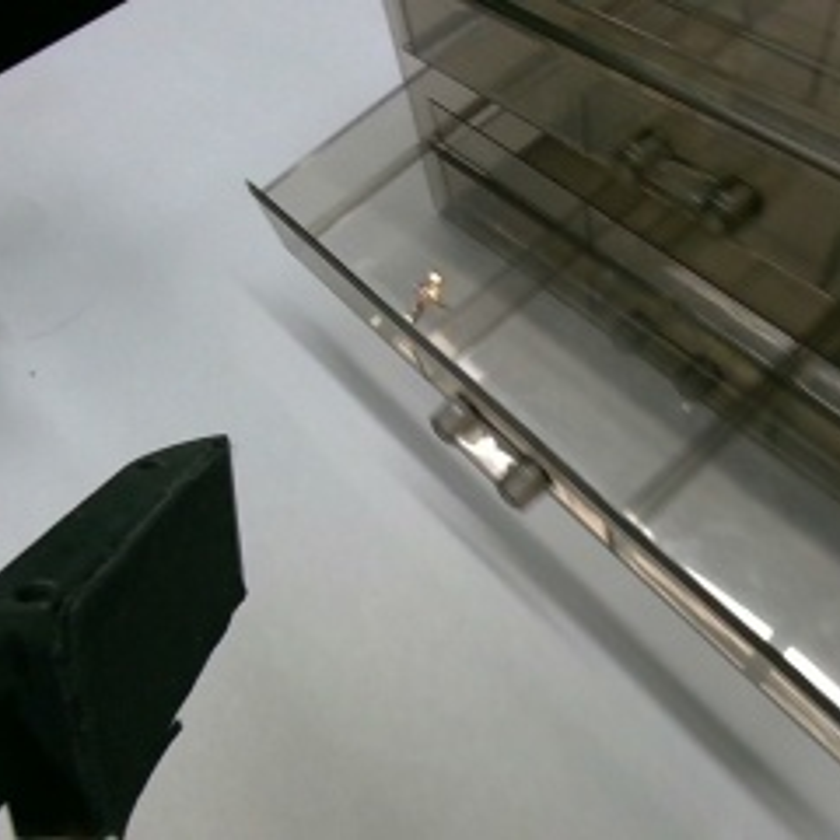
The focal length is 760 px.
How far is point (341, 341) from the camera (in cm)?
27.6
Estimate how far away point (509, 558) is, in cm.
22.4
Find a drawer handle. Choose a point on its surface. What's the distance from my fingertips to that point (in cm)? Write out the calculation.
Where the fingertips would meet: at (545, 463), depth ≈ 11.2 cm
Drawer handle: at (719, 201), depth ≈ 16.3 cm
Ahead = object depth - fingertip depth = 16.3 - 11.2 = 5.1 cm
Right of the fingertips ≈ 4.1 cm
Down from the fingertips ≈ -5.3 cm
Straight-line distance = √(ahead² + right² + down²) = √(5.1² + 4.1² + (-5.3)²) = 8.4 cm
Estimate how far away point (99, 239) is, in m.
0.323
